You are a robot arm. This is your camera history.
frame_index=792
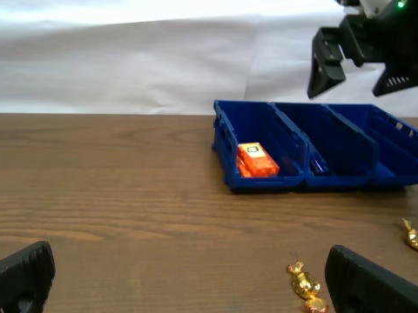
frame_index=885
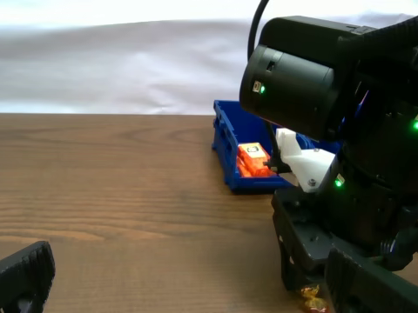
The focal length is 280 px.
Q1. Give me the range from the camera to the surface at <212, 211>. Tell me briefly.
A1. Looks like 36.8 cm.

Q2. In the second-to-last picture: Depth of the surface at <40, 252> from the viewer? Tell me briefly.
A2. It's roughly 8.8 cm from the lens.

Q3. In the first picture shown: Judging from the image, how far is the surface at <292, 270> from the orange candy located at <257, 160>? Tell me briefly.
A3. Around 15.1 cm.

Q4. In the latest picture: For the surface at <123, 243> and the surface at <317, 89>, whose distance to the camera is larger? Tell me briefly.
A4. The surface at <123, 243>, I'd say.

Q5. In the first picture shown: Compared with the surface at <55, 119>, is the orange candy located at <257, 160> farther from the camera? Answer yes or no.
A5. no

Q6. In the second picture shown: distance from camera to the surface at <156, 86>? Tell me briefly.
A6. Roughly 58.0 cm.

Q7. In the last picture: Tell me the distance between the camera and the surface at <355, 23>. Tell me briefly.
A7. The surface at <355, 23> sits about 58.1 cm away.

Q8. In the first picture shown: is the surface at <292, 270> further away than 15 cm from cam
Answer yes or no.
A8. yes

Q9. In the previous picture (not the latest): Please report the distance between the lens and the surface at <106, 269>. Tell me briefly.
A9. Estimated at 27.7 cm.

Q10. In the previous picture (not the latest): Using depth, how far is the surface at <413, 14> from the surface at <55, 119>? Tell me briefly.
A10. The distance is about 57.5 cm.

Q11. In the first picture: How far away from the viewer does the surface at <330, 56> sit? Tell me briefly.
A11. The depth is 31.9 cm.

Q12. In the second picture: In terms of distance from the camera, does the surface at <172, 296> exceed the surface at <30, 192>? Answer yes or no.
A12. no

